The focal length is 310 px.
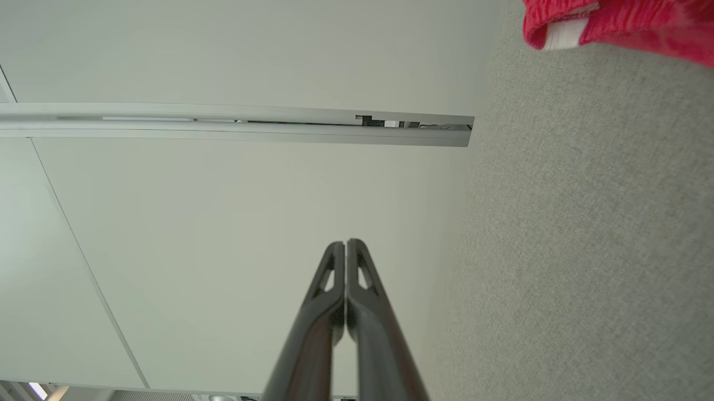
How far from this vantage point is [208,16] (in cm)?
56.5

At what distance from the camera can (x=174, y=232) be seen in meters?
0.708

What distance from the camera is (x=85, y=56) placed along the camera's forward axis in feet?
1.860

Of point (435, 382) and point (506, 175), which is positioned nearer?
point (506, 175)

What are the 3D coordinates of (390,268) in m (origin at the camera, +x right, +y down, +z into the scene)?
(0.083, 0.175, 0.803)

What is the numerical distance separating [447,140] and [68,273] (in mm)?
974

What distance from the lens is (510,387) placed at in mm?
243

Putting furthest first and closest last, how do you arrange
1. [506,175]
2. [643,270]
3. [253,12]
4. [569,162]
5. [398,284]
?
1. [398,284]
2. [253,12]
3. [506,175]
4. [569,162]
5. [643,270]

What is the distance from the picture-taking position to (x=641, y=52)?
0.164 m

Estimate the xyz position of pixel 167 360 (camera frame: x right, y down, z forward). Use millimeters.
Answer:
(-572, 479, 872)

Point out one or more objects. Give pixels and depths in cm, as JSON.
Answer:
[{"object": "garment", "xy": [642, 7], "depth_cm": 13.1}]

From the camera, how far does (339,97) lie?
25.46 inches

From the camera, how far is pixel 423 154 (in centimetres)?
69.5

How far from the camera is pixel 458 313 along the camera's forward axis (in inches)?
14.56

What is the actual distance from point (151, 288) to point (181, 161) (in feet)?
1.206

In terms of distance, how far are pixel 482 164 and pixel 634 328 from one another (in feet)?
0.721

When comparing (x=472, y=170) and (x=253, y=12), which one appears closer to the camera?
(x=472, y=170)

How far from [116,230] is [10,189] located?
0.789 ft
